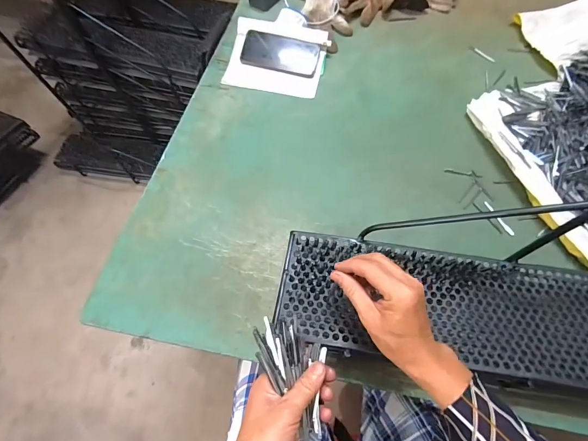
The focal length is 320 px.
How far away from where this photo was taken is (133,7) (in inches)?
39.68

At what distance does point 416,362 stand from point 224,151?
0.452 meters

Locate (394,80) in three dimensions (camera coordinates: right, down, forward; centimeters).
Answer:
(20.9, -29.1, 65.8)

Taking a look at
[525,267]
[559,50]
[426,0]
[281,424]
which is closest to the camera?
[281,424]

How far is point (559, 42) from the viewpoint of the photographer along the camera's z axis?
0.701m

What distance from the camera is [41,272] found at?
1.124 m

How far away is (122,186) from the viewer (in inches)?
53.67

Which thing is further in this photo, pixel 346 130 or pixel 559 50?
pixel 559 50

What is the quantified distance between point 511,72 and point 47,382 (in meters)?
1.500

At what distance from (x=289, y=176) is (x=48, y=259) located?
3.351ft

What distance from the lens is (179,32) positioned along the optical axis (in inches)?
41.64

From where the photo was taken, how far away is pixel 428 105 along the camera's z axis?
2.049 ft

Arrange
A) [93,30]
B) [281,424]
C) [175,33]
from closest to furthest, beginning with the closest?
[281,424] < [93,30] < [175,33]

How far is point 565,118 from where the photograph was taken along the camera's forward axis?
585mm

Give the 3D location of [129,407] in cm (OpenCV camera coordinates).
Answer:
(-49.7, 56.6, 99.4)

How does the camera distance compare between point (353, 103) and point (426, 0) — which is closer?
point (353, 103)

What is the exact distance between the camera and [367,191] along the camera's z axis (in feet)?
1.817

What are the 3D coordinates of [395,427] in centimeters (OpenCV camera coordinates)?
(14.5, 29.5, 45.2)

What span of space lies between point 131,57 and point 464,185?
0.991 metres

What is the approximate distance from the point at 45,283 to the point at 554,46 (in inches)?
62.56

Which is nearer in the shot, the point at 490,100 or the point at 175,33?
the point at 490,100

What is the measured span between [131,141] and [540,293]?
1.339 metres

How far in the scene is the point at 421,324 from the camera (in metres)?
0.301
